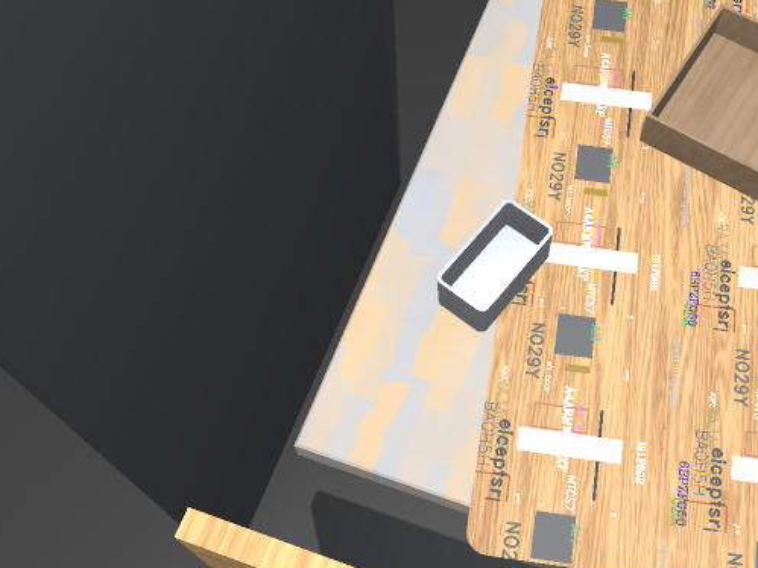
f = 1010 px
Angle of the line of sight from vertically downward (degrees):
27
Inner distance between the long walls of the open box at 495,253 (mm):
44
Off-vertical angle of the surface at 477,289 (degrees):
90
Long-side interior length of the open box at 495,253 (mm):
90
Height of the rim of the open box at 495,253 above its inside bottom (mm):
38
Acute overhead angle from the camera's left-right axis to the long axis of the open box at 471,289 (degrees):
50
